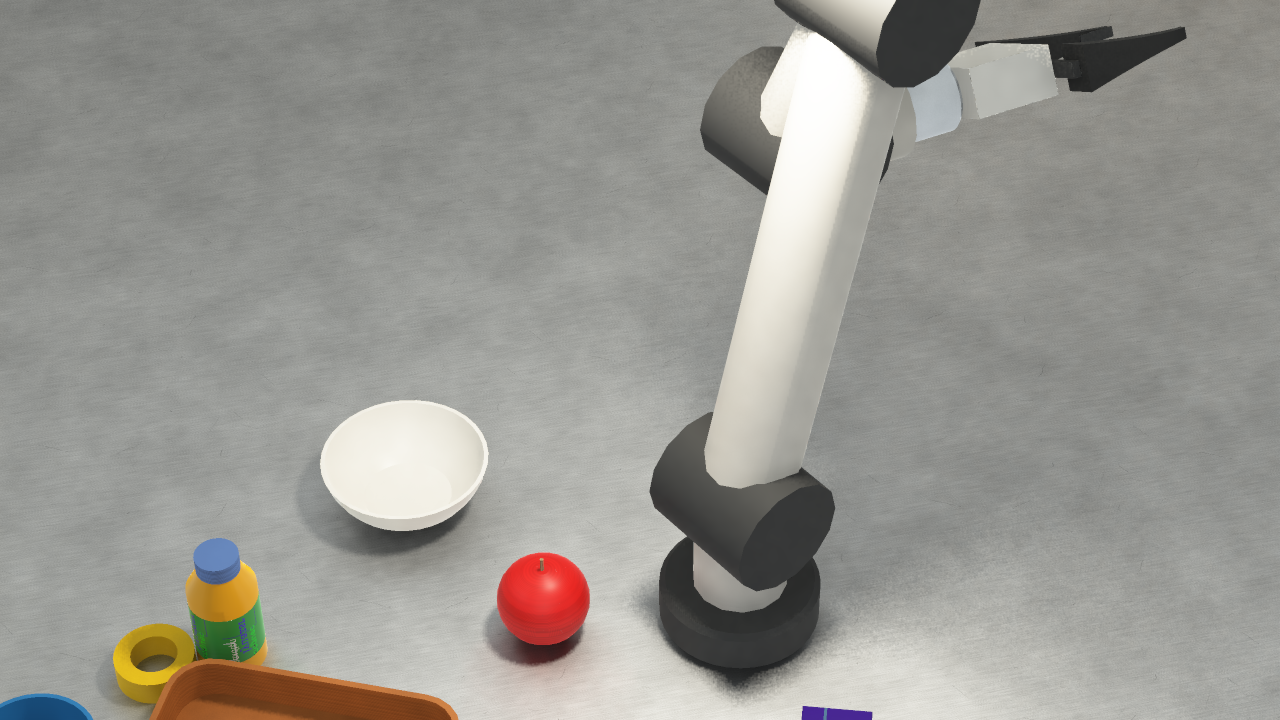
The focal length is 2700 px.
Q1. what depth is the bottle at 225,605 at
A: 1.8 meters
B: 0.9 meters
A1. A

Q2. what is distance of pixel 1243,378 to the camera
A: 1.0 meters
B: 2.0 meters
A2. B

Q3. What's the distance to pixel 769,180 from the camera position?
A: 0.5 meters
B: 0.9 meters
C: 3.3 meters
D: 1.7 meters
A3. D

